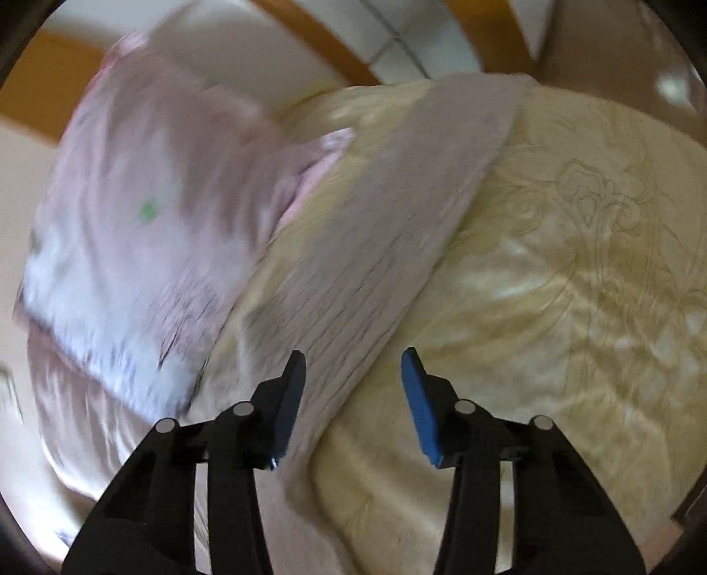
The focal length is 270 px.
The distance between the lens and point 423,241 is 0.153 m.
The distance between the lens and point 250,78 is 0.327 m.
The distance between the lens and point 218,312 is 0.268 m.
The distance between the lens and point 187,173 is 0.208 m.
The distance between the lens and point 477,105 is 0.157 m.
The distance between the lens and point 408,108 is 0.193 m.
